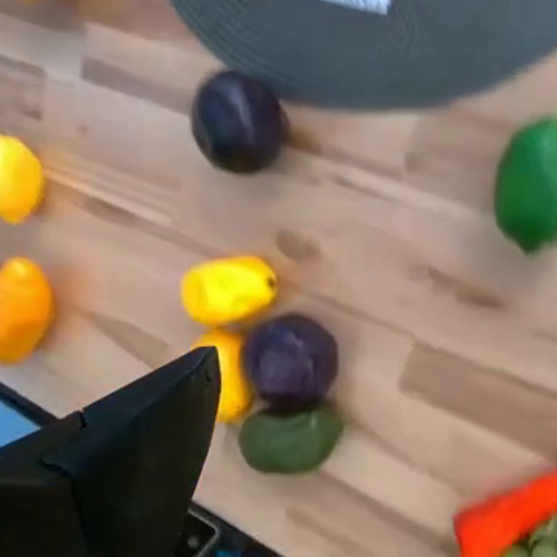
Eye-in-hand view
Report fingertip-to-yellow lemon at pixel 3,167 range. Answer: 426 millimeters
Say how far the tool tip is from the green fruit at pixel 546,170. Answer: 172 millimeters
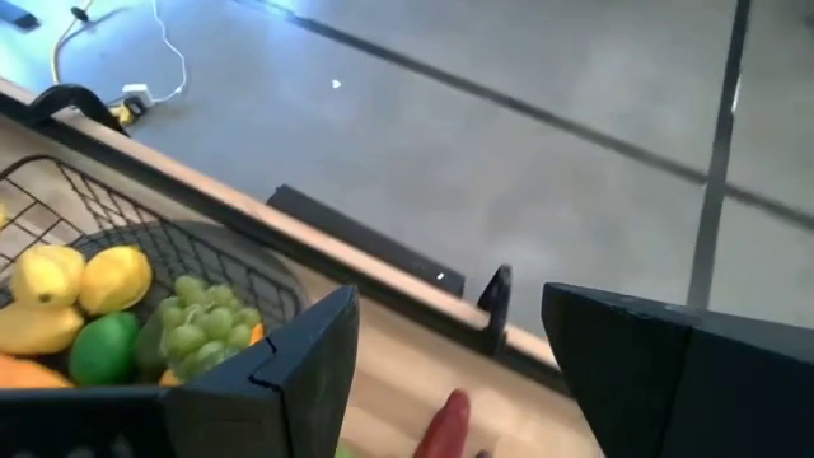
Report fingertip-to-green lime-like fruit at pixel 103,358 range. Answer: 376 millimeters
